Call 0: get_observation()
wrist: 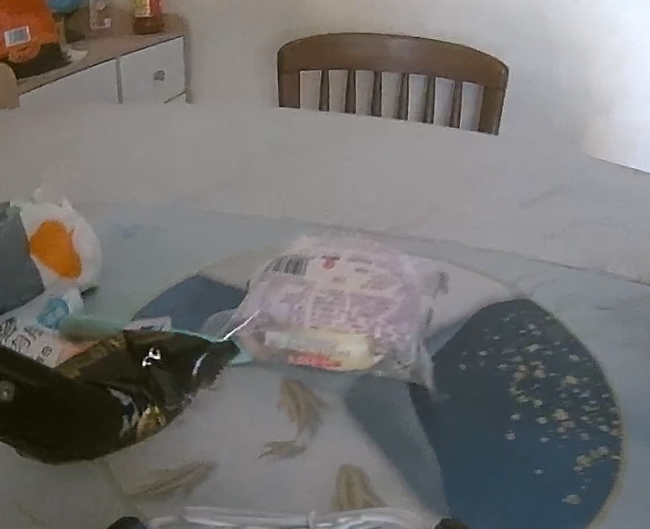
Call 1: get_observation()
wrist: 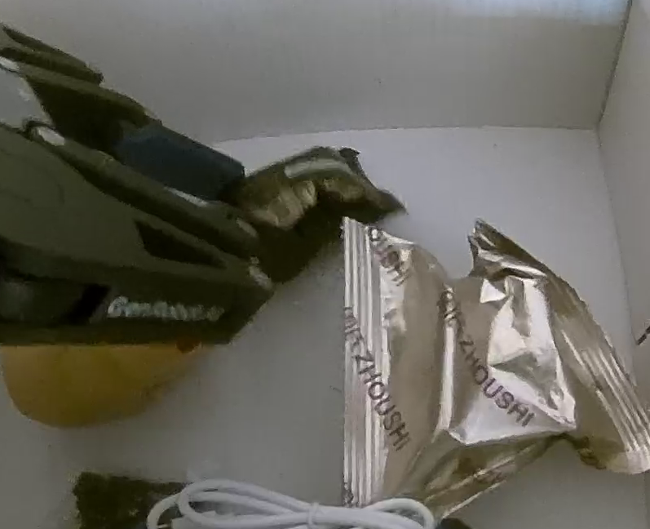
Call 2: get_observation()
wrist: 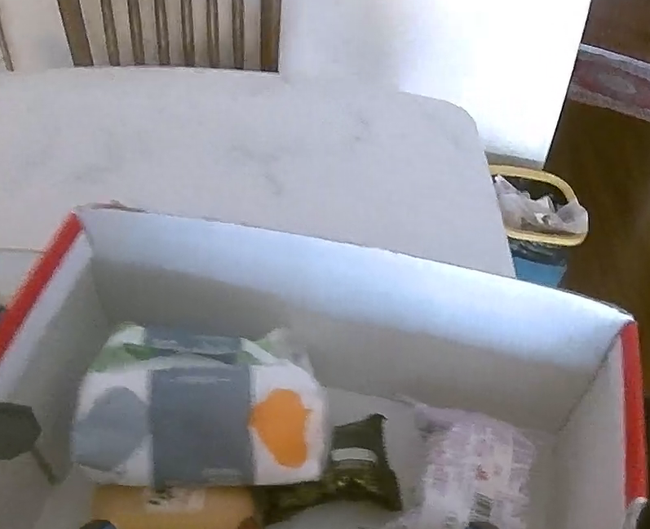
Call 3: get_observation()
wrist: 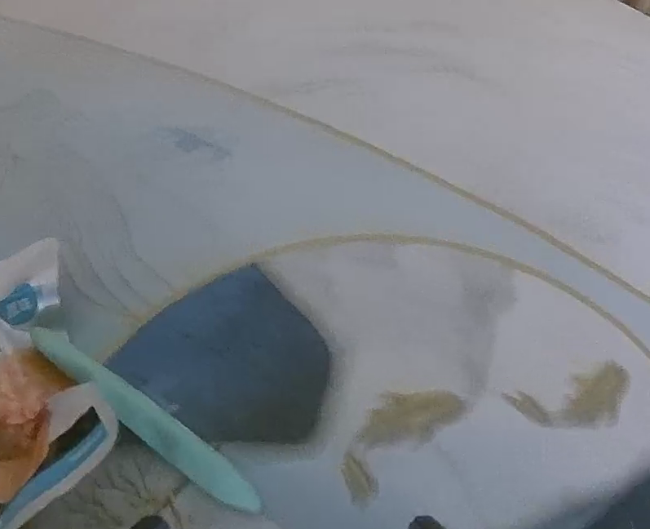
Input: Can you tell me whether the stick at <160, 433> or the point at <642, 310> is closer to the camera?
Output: the stick at <160, 433>
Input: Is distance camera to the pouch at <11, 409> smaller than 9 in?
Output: yes
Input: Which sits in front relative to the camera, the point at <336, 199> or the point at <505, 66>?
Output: the point at <336, 199>
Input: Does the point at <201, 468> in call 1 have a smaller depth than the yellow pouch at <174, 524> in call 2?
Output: yes
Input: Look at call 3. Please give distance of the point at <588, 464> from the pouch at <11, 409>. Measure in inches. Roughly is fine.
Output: about 7 in
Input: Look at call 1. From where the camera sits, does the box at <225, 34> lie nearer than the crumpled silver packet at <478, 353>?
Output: no
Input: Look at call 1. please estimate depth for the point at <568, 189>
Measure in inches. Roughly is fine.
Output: about 9 in
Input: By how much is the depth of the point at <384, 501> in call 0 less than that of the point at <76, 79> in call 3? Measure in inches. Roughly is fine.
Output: 4 in
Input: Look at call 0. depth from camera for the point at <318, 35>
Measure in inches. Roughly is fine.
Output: about 45 in
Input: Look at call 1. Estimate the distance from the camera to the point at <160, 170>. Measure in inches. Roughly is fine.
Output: about 8 in
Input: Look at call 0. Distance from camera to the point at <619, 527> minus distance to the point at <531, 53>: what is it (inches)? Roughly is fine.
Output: about -38 in
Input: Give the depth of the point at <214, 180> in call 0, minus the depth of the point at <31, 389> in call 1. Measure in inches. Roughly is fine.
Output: 12 in
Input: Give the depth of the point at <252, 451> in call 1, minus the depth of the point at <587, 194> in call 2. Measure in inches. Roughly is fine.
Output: -64 in
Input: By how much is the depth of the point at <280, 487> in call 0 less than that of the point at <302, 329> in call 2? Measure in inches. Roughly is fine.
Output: 4 in
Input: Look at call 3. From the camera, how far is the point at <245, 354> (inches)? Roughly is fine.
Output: about 8 in
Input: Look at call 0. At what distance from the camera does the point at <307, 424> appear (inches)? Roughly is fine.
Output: about 10 in
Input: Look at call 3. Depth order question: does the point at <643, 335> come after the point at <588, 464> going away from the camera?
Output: yes
